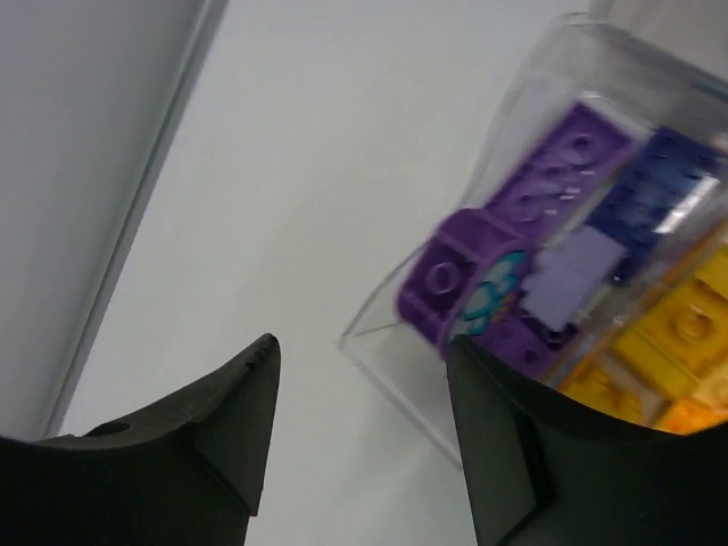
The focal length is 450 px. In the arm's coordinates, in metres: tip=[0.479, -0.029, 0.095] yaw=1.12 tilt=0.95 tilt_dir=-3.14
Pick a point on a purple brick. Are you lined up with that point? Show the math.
Purple brick: pixel (580, 154)
Going straight down, the gripper lands at: (437, 324)
Gap right in the image ≈ 0.056 m
Gap up in the image ≈ 0.074 m
Image right, in the arm's axes = (cos(yaw), sin(yaw)) = (cos(1.12), sin(1.12)) = (0.436, 0.900)
Image up, in the arm's axes = (-sin(yaw), cos(yaw)) = (-0.900, 0.436)
Move = gap right × image right + gap up × image up = 0.056 × (0.436, 0.900) + 0.074 × (-0.900, 0.436) = (-0.042, 0.083) m
New position = tip + move = (0.479, -0.029) + (-0.042, 0.083) = (0.437, 0.054) m
Length of the move = √((-0.042)² + 0.083²) = 0.093 m
Lined up (within 0.02 m)? 0.093 ≥ 0.02, so no
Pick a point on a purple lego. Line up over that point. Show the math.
Purple lego: pixel (572, 267)
Going straight down, the gripper lands at: (437, 324)
Gap right in the image ≈ 0.057 m
Gap up in the image ≈ 0.025 m
Image right, in the arm's axes = (cos(yaw), sin(yaw)) = (cos(1.12), sin(1.12)) = (0.436, 0.900)
Image up, in the arm's axes = (-sin(yaw), cos(yaw)) = (-0.900, 0.436)
Move = gap right × image right + gap up × image up = 0.057 × (0.436, 0.900) + 0.025 × (-0.900, 0.436) = (0.002, 0.062) m
New position = tip + move = (0.479, -0.029) + (0.002, 0.062) = (0.481, 0.033) m
Length of the move = √(0.002² + 0.062²) = 0.062 m
Already lined up (within 0.02 m)? 0.062 ≥ 0.02, so no
